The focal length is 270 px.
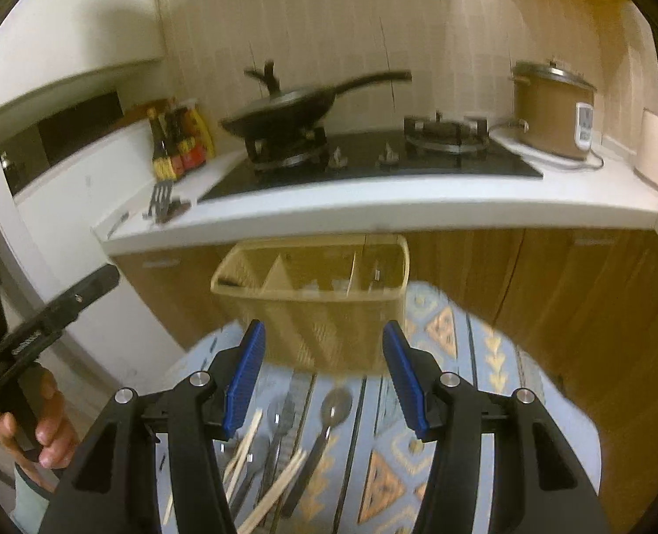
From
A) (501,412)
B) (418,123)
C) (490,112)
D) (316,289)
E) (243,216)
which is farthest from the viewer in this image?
(490,112)

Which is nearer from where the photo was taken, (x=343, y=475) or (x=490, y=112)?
(x=343, y=475)

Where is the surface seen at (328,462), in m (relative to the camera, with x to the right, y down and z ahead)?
(0.000, 0.203, 0.225)

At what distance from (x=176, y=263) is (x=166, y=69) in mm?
839

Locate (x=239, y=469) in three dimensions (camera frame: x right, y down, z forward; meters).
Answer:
(-0.099, 0.228, 0.227)

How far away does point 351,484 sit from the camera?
0.665ft

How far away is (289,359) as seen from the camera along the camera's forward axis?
312 mm

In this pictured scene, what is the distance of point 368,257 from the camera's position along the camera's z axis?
0.261m

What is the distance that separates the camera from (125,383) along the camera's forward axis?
57.9cm

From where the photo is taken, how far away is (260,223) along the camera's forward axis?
43.5 cm

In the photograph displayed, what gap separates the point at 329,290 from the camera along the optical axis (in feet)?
1.007

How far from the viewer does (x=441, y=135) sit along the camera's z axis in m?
0.542

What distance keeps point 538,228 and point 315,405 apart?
459 millimetres

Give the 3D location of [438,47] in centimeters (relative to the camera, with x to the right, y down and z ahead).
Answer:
(35.6, -70.5, 60.0)

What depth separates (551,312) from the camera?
19.66 inches

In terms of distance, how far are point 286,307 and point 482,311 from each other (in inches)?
18.98

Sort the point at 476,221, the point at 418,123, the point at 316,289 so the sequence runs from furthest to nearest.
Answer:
the point at 418,123 → the point at 476,221 → the point at 316,289

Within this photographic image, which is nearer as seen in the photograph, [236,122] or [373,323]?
[373,323]

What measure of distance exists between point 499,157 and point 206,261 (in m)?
0.674

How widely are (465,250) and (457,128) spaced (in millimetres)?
292

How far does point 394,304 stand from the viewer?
0.208 metres

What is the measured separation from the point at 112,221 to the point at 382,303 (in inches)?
30.26

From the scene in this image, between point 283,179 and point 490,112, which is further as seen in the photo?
point 490,112
